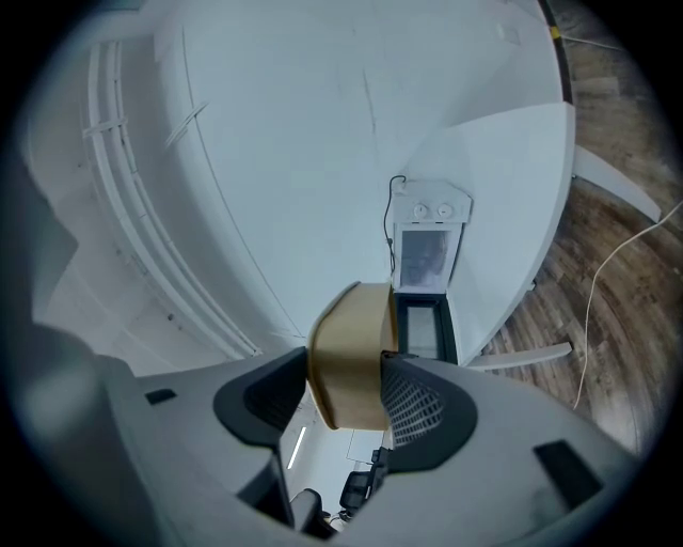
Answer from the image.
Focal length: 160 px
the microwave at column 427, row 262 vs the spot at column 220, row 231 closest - the microwave at column 427, row 262
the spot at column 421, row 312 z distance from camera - 25.8 inches
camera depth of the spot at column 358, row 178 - 31.5 inches
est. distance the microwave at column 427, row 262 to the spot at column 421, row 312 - 8.8 inches
